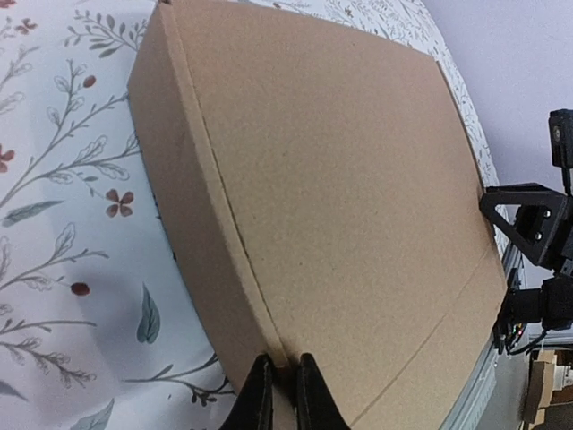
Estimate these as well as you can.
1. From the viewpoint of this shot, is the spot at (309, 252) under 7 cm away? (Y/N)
N
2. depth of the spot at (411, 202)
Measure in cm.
Roughly 14.8 cm
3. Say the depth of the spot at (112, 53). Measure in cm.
Roughly 13.0 cm
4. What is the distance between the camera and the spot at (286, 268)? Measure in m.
Roughly 0.095 m
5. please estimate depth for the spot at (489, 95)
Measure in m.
Roughly 0.519 m
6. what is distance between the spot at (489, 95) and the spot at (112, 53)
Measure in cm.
Roughly 67.7 cm
